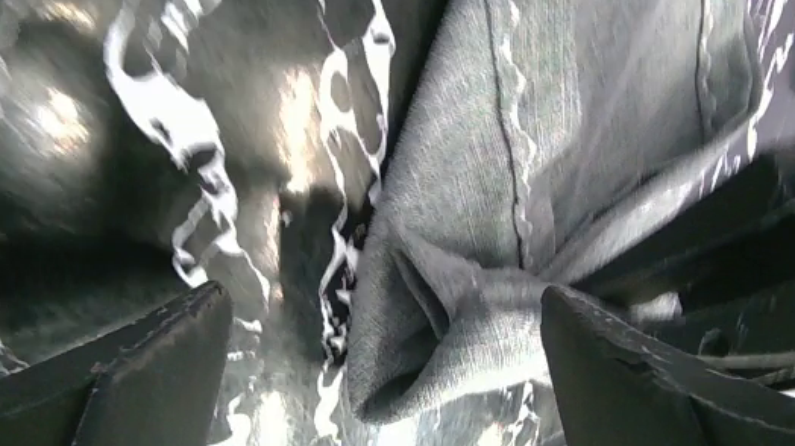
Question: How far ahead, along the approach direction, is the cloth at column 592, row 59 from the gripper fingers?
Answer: About 11.9cm along the axis.

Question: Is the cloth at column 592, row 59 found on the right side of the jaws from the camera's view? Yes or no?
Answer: Yes.

